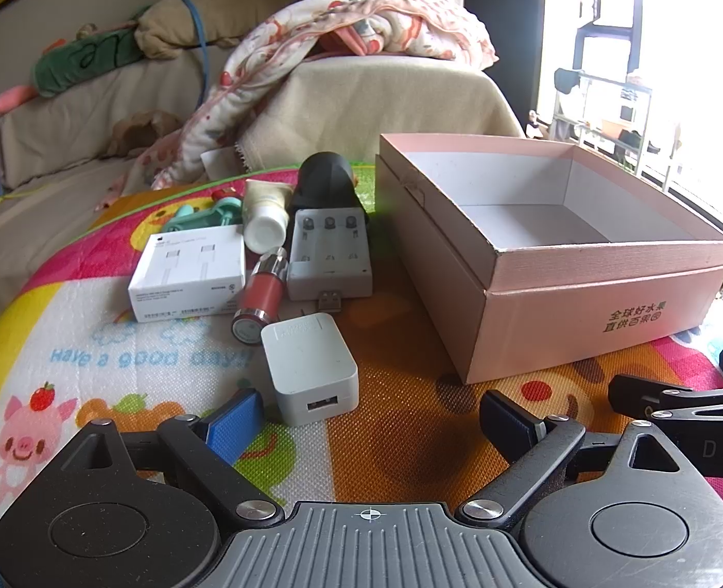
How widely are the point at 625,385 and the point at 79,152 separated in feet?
4.317

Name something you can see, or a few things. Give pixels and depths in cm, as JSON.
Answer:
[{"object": "charger", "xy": [311, 366], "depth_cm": 15.0}]

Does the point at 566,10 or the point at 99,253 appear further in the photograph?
the point at 566,10

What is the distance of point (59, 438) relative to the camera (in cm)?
12.8

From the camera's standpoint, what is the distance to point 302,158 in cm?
44.4

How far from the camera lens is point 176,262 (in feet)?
0.678

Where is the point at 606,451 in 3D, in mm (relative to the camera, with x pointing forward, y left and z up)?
(78, -63, -40)

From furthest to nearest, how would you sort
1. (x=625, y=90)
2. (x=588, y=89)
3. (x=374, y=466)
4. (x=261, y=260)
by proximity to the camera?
(x=588, y=89) → (x=625, y=90) → (x=261, y=260) → (x=374, y=466)

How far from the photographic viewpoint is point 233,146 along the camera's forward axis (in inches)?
17.69

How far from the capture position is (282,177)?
0.393m

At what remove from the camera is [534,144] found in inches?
11.93

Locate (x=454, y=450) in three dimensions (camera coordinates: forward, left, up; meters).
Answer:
(0.139, -0.036, -0.061)

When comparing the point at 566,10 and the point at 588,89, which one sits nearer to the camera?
the point at 588,89

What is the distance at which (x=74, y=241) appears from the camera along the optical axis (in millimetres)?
300

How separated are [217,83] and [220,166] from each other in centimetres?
13.5

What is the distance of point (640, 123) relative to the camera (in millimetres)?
1646

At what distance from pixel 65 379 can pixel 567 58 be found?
3466 mm

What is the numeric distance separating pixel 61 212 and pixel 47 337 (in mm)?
584
